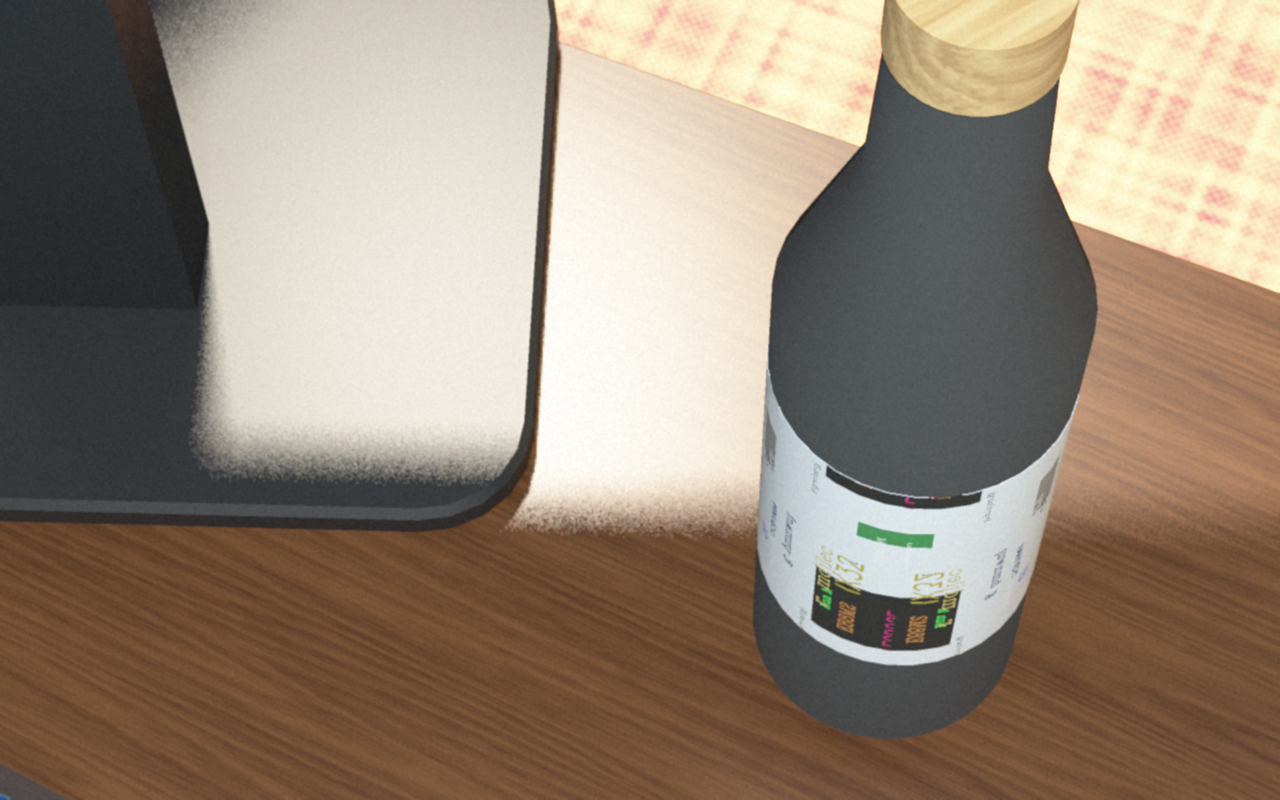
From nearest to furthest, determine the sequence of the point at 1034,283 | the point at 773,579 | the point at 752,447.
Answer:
the point at 1034,283 < the point at 773,579 < the point at 752,447

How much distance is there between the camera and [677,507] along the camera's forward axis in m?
0.624

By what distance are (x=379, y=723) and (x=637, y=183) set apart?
0.517ft

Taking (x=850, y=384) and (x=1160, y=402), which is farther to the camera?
(x=1160, y=402)

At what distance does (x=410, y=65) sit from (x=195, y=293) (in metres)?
0.086

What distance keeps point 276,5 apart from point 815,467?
0.826 ft

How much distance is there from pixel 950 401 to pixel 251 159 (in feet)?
0.831

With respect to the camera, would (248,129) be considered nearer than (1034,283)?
No

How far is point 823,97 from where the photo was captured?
68.2 cm

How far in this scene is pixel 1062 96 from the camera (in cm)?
68.2

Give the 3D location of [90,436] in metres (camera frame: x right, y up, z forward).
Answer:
(-0.129, -0.009, 0.623)

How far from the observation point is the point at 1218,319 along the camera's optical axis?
648 mm

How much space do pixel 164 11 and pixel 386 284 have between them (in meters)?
0.104

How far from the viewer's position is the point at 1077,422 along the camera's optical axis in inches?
24.96

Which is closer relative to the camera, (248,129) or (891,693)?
(891,693)

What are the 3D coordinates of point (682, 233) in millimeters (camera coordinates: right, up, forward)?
(11, 42, 662)

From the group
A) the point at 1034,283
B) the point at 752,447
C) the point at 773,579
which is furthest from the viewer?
the point at 752,447

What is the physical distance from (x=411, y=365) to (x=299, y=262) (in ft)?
0.134

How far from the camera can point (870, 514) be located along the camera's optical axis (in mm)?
504

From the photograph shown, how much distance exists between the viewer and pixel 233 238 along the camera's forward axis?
651mm

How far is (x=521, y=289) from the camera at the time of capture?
642mm

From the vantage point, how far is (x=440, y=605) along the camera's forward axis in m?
0.612

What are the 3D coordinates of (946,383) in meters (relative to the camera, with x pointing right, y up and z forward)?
(0.054, 0.003, 0.466)
